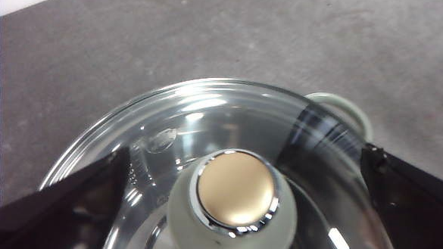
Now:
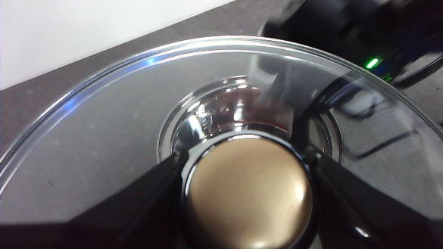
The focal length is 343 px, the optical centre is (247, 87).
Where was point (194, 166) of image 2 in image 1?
moved
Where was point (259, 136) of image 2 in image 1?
moved
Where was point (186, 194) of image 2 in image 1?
on the gripper
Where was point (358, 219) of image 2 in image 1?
on the gripper
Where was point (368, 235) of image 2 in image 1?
on the gripper
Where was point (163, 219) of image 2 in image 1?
on the gripper
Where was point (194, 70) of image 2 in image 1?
out of view
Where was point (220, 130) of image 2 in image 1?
out of view
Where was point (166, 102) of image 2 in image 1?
out of view
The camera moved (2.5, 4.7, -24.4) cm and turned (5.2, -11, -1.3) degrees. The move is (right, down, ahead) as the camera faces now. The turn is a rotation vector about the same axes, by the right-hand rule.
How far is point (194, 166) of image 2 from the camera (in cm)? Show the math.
Same point in image 1: it moved, so can't triangulate
Estimated depth ≈ 10.7 cm
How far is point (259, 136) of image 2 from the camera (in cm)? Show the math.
Same point in image 1: it moved, so can't triangulate
Estimated depth ≈ 11.2 cm
